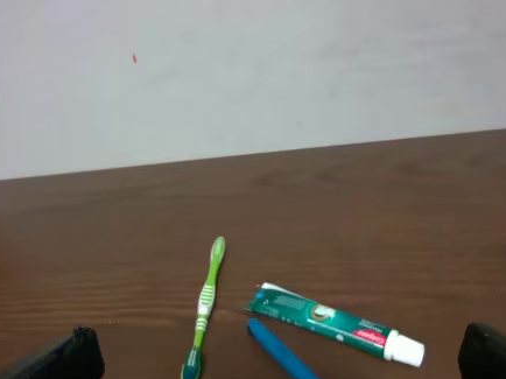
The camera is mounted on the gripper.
<question>If the photo is rotated 180 degrees, on which side of the toothbrush at pixel x=191, y=366 does the teal toothpaste tube at pixel x=276, y=303 appear, right or left?</question>
<answer>left</answer>
<question>If a divider is placed between the blue razor at pixel x=282, y=355 and the toothbrush at pixel x=191, y=366, on which side of it in the image does the blue razor at pixel x=282, y=355 end up, left or right?</question>
<answer>right</answer>
